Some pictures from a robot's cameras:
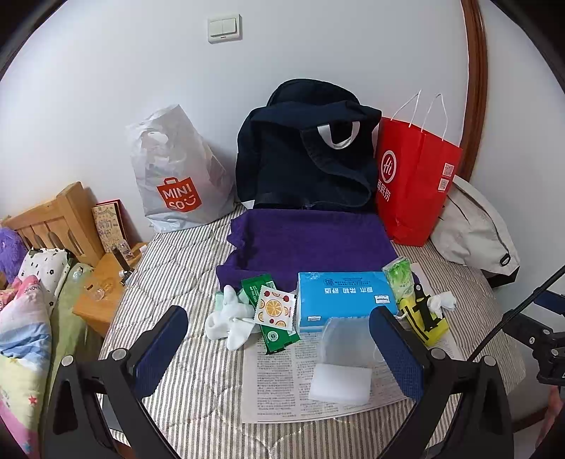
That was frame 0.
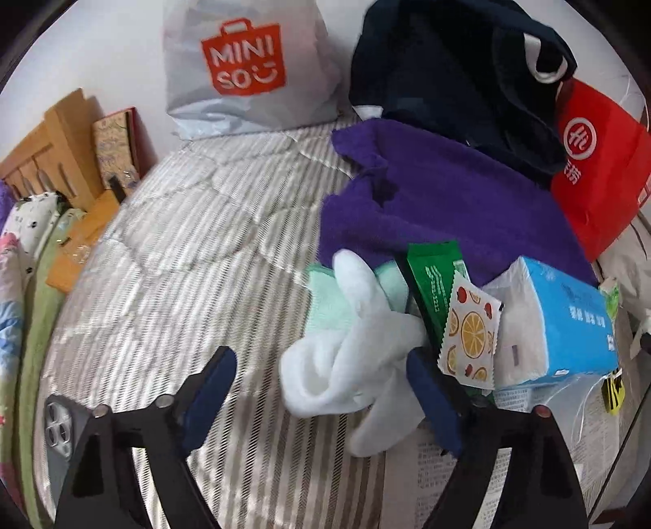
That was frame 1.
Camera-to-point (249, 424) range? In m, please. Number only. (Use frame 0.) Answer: 0.217
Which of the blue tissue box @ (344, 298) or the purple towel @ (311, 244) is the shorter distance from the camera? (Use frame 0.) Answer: blue tissue box
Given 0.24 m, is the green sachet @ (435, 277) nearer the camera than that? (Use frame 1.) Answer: Yes.
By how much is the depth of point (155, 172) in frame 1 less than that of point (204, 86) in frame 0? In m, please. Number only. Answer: 0.217
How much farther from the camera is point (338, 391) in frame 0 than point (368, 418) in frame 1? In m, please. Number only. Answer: 0.146
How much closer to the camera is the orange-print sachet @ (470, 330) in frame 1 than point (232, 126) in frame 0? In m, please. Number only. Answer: 0.403
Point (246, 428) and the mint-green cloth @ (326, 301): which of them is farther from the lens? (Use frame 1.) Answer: mint-green cloth @ (326, 301)
